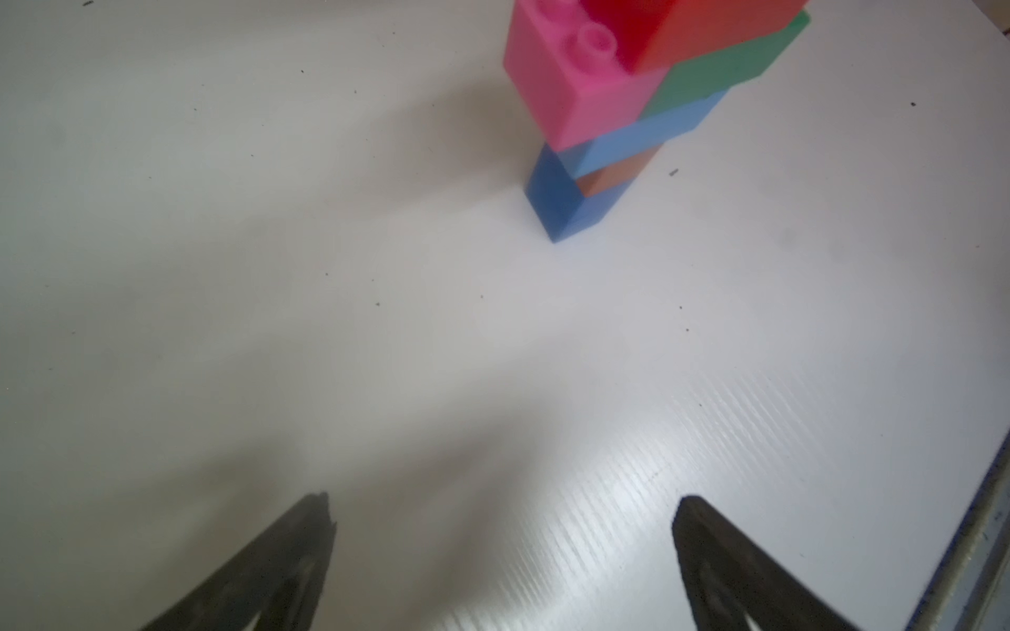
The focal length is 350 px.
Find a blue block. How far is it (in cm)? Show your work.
Position in the image: (654, 130)
Opposite edges: (564, 167), (715, 105)
Apparent span = √((715 - 564)² + (167 - 105)²) = 163 px
Physical span ≈ 5.6 cm
Distance from the camera = focal length × physical span / apparent span = 350 × 5.6 / 163 = 12.0 cm
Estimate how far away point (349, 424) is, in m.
0.136
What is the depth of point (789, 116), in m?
0.238
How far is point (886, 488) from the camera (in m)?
0.177
